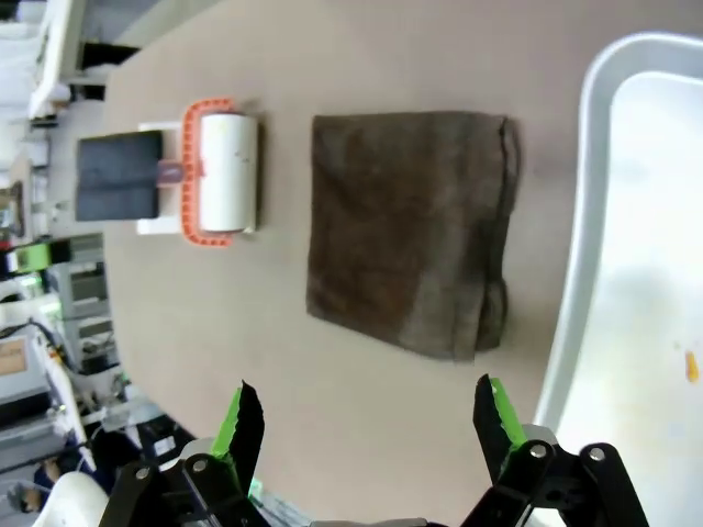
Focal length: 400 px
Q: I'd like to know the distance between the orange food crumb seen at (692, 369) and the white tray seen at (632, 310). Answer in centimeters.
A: 5.8 cm
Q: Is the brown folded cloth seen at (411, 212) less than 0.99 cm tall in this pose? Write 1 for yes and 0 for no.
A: 0
